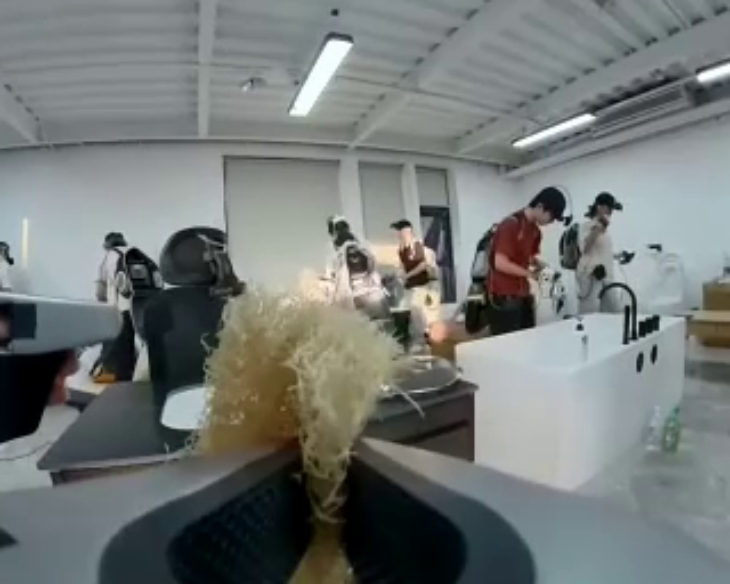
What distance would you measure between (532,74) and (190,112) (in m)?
3.57

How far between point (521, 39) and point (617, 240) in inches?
113.07

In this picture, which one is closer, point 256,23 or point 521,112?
point 256,23

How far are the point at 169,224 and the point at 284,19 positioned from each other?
2453 millimetres

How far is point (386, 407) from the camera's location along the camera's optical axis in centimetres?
65.2

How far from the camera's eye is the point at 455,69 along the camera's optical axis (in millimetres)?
2833

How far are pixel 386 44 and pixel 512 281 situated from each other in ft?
6.92

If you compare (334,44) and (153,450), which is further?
(334,44)

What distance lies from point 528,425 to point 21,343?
1650mm

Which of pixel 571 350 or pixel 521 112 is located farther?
pixel 521 112

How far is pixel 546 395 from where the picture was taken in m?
1.31

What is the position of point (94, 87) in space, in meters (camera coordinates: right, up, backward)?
(-2.407, 1.818, -2.248)

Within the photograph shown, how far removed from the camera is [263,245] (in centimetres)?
392.8

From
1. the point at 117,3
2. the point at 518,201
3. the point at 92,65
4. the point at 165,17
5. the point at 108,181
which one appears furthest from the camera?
the point at 518,201

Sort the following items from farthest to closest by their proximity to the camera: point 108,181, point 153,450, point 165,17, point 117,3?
1. point 108,181
2. point 165,17
3. point 117,3
4. point 153,450

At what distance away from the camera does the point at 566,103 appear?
3.12 m

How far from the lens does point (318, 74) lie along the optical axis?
2.27m

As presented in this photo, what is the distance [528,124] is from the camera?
3.70 meters

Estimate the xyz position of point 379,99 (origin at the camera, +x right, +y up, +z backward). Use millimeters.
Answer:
(184, 2058, -3372)

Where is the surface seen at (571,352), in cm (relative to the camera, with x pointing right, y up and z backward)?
(95.4, -28.6, -148.1)

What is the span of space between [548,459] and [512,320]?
109.7 cm

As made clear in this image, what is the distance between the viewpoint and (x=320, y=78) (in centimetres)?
234.1

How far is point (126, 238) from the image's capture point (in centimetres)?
318.4
